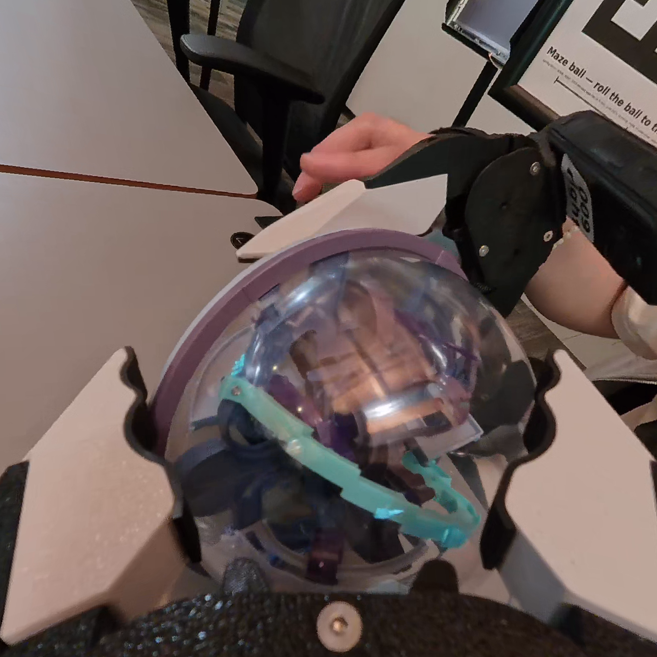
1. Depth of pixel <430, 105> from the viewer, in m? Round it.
2.92 m
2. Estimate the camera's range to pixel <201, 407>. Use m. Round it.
0.11 m
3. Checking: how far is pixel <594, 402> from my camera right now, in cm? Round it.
9 cm
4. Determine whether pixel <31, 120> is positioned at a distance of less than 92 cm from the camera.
yes
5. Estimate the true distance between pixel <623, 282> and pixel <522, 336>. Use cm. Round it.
197 cm
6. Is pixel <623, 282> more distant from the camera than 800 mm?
no
